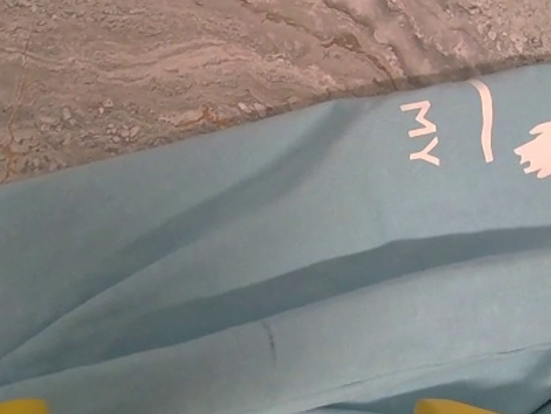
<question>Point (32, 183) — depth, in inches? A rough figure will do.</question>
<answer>I'd estimate 6 inches.</answer>
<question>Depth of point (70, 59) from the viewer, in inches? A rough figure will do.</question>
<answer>Maybe 7 inches.</answer>
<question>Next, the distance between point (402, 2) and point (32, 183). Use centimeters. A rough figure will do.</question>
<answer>About 16 centimeters, straight-line.</answer>
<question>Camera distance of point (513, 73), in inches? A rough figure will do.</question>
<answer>Looks like 9 inches.</answer>
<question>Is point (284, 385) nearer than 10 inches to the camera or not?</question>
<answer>yes</answer>
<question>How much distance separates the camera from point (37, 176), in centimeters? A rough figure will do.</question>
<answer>It's about 16 centimeters away.</answer>
